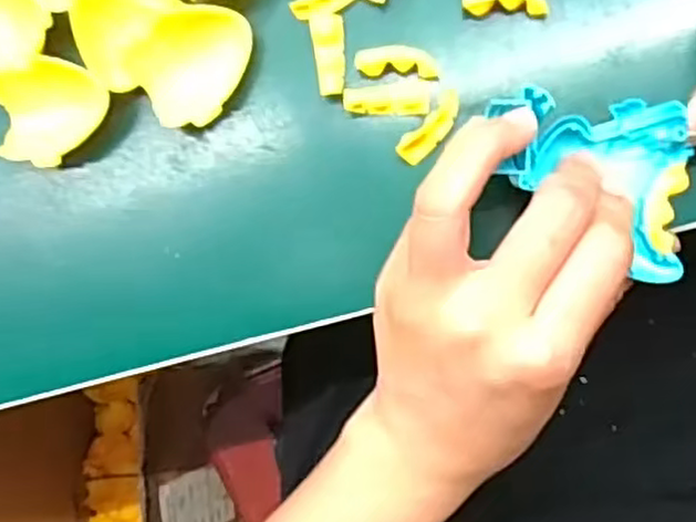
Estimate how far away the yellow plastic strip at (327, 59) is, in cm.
27.3
